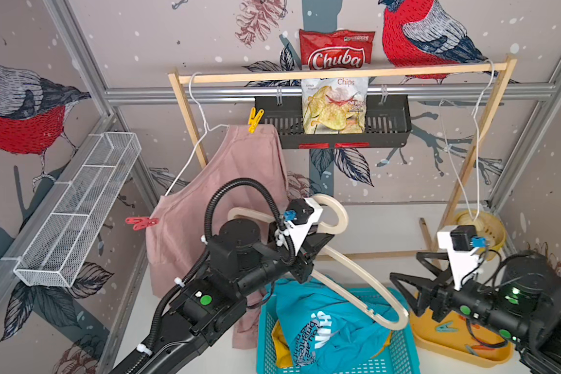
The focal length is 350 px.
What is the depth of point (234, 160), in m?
0.775
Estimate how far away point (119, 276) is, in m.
1.040
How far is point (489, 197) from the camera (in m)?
1.256
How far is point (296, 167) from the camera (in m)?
1.171
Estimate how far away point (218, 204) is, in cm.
45.1
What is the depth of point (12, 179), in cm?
69.0
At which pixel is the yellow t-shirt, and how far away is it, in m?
(282, 340), 0.862 m
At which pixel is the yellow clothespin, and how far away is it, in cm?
(254, 117), 78.2 cm
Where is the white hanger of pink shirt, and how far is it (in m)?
(208, 127), 0.683 m
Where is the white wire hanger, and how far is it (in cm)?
(441, 103), 102.1 cm
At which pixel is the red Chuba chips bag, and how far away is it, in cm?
(330, 106), 87.1 cm
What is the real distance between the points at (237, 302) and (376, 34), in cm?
73.7
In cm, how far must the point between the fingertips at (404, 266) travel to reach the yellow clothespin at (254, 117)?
45.5
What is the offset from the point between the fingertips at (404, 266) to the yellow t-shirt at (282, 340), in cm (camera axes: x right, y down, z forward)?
-23.2, 20.3, 24.3
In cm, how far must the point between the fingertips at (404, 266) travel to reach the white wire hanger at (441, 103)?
63.0
